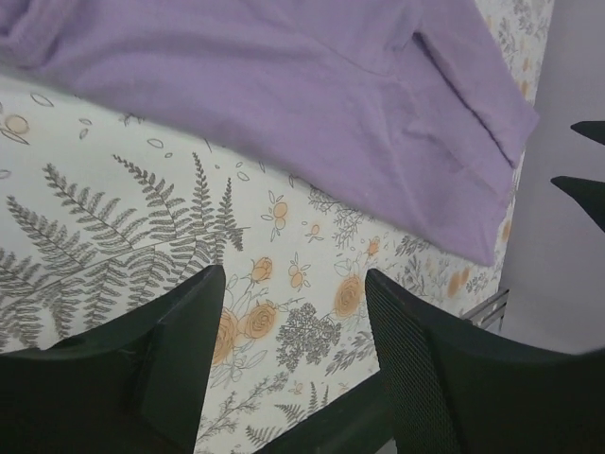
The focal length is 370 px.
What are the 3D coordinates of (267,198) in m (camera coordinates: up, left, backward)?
(0.022, 0.018, -0.252)

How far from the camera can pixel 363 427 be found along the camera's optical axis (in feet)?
1.388

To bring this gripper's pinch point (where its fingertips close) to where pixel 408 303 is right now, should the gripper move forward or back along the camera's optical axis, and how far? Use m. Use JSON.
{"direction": "back", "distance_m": 0.046}

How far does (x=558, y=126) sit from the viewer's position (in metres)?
0.640

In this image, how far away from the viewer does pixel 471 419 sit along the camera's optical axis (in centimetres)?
6.0

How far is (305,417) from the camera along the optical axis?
13.28 inches

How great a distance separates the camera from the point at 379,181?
0.342m

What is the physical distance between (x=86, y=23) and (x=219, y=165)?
9.2 centimetres

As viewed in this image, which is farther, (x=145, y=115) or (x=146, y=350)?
(x=145, y=115)

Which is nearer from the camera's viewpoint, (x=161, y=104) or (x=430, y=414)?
(x=430, y=414)

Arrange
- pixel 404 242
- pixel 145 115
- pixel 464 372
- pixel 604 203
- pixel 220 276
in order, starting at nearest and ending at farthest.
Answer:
pixel 464 372, pixel 220 276, pixel 145 115, pixel 604 203, pixel 404 242

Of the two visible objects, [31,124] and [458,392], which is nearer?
[458,392]

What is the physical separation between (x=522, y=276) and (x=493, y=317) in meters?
0.096

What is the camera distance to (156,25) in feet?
0.587

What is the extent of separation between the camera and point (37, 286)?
0.166 meters

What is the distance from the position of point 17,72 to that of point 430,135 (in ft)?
1.177

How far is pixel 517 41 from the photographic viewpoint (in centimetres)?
52.1

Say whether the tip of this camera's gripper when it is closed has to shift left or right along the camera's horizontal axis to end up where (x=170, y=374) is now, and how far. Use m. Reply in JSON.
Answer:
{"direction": "left", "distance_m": 0.029}

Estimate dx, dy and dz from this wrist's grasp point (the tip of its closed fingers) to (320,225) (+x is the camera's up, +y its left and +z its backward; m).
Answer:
(0.022, -0.022, -0.148)

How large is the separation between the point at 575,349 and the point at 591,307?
0.087 meters

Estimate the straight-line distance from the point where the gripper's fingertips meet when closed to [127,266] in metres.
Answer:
0.097

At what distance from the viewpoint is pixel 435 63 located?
368 millimetres

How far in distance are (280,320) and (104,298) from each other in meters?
0.134

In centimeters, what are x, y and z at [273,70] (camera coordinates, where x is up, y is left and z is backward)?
(10.1, 1.4, -23.4)

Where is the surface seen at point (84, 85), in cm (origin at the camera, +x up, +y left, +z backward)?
(6.4, 9.4, -16.3)

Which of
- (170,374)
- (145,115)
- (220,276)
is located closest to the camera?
(170,374)

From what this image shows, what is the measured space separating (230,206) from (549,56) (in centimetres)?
68.8
